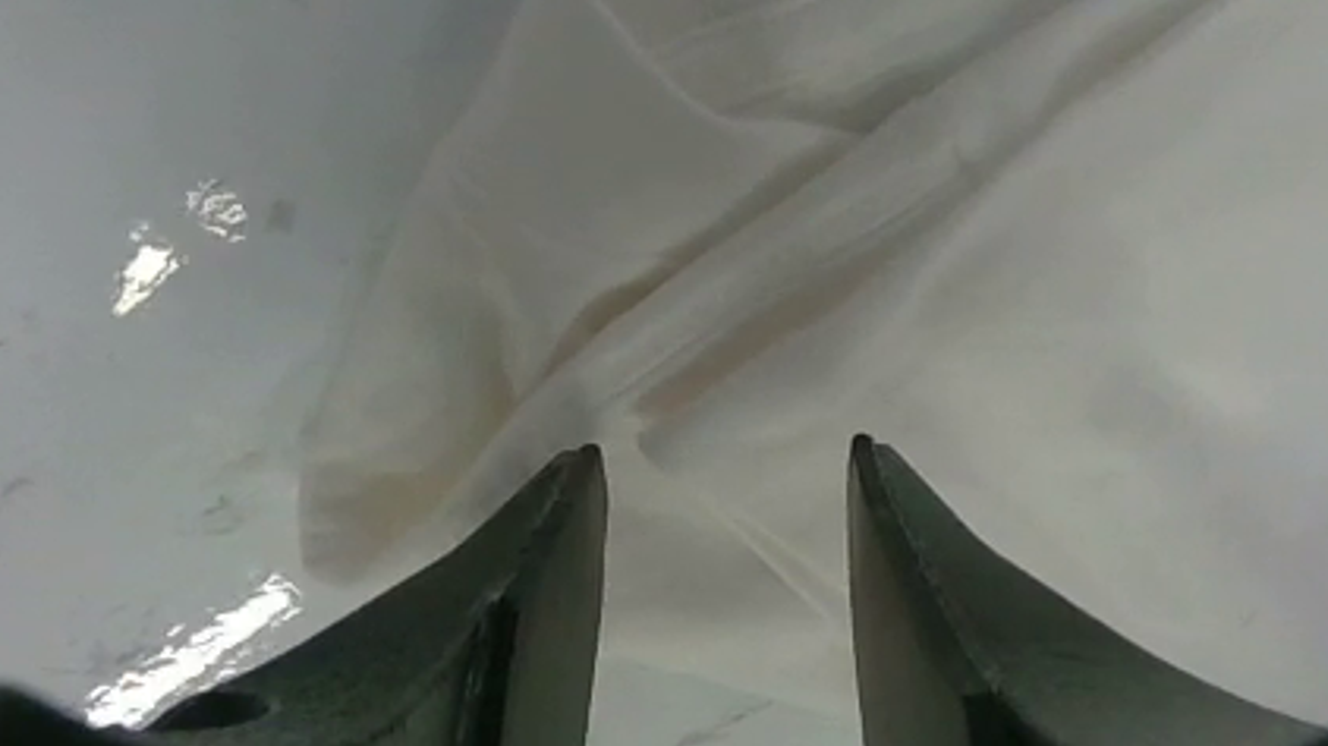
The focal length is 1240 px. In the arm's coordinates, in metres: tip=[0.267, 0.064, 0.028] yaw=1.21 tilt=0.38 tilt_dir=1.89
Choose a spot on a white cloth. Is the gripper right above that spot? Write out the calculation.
White cloth: at (1269, 262)
Where the gripper would land: (692, 417)
Error right in the picture: about 0.086 m
Error up in the picture: about 0.006 m
Picture right, in the arm's axes = (cos(yaw), sin(yaw)) = (cos(1.21), sin(1.21)) = (0.353, 0.936)
Picture up, in the arm's axes = (-sin(yaw), cos(yaw)) = (-0.936, 0.353)
Move = error right * picture right + error up * picture up = 0.086 * (0.353, 0.936) + 0.006 * (-0.936, 0.353) = (0.025, 0.083) m
New position = tip + move = (0.267, 0.064) + (0.025, 0.083) = (0.292, 0.147) m
Distance to move = sqrt(0.025^2 + 0.083^2) = 0.087 m
Lined up (within 0.02 m)? 0.087 >= 0.02, so no
